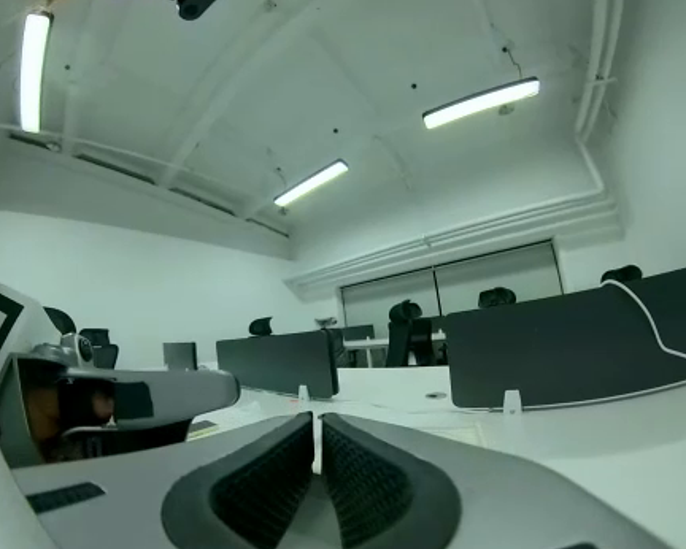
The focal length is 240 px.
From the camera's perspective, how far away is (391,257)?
3545 mm

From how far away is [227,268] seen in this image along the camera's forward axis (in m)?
3.501

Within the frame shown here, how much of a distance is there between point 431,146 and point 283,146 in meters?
1.982

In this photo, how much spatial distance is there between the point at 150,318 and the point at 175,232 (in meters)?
1.300

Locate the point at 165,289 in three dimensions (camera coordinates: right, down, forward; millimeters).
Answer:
(-2291, 163, 2640)

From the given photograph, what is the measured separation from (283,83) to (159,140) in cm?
173.1

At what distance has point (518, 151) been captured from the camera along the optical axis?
9.101ft

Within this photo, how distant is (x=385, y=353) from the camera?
11.779 ft

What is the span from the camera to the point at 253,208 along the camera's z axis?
375.5cm

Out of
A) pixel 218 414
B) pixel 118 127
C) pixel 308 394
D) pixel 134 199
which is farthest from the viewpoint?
pixel 134 199

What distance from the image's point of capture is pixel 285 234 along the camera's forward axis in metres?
4.782

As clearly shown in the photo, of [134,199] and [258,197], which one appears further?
[258,197]

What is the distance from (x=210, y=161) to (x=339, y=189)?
2.012m

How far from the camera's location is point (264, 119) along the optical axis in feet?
8.217

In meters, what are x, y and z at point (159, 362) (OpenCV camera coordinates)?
(-2.205, 1.044, 2.300)

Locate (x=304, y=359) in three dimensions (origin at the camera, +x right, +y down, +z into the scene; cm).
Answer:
(-13.7, 30.5, 81.9)

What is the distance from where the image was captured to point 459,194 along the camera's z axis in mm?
3207

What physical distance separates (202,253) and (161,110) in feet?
6.526

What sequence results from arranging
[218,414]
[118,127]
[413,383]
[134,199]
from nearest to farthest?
1. [218,414]
2. [413,383]
3. [118,127]
4. [134,199]

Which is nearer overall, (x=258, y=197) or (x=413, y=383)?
(x=413, y=383)

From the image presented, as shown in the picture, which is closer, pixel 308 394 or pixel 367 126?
pixel 308 394

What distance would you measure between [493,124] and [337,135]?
6.579ft

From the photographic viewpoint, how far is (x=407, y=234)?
357.6 cm
